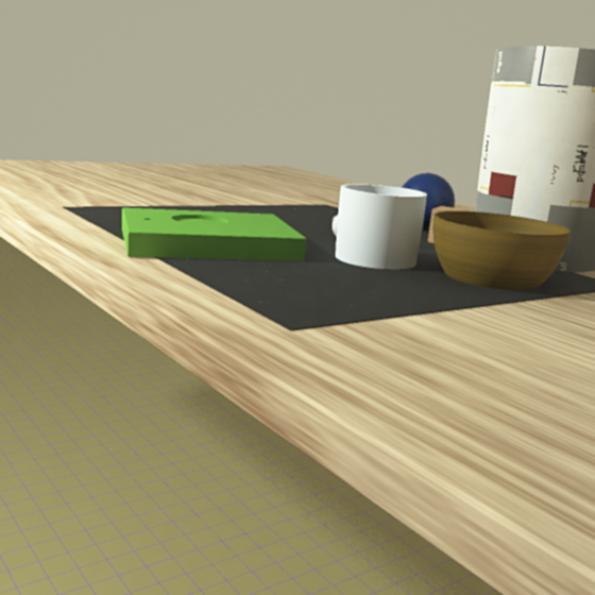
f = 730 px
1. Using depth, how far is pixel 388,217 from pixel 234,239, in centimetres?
13.2 centimetres
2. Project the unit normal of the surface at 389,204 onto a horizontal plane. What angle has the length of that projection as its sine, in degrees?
90 degrees
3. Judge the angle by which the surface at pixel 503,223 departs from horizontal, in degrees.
86 degrees
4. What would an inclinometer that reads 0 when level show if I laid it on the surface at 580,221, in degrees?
89 degrees
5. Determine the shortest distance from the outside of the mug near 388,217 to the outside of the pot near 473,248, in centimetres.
1.0 centimetres
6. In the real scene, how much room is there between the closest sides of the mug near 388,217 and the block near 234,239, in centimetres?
3.5 centimetres
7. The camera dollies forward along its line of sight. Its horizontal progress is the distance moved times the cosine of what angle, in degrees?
15 degrees
